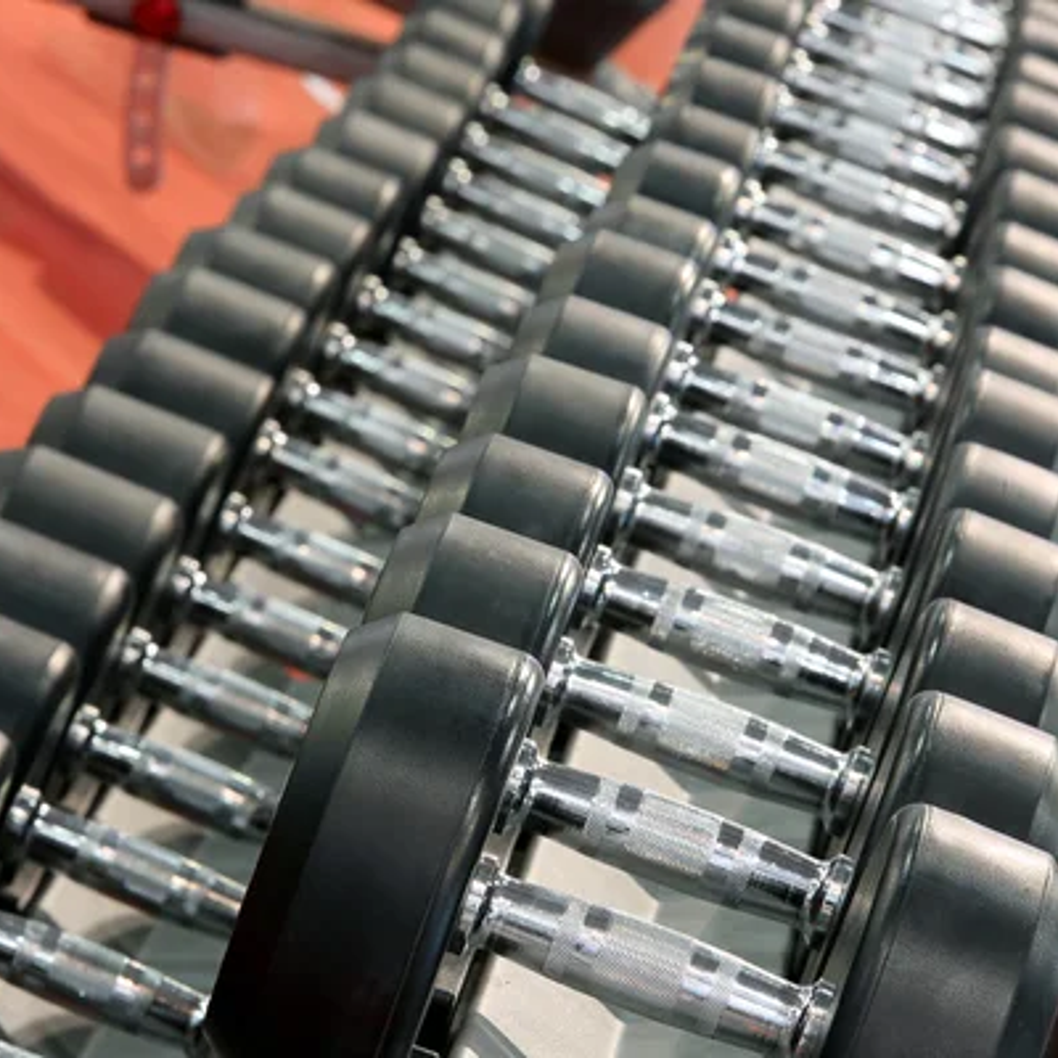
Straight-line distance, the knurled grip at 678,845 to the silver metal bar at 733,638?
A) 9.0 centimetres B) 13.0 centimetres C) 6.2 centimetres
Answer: B
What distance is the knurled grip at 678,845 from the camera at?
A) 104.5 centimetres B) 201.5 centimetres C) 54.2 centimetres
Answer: A
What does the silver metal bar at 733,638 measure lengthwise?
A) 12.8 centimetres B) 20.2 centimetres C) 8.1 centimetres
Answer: A
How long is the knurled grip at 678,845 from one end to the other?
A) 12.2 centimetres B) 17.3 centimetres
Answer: A
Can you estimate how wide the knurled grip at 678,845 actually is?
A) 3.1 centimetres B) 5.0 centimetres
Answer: A
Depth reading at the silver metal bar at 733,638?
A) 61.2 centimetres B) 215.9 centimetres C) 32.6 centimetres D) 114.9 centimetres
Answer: D
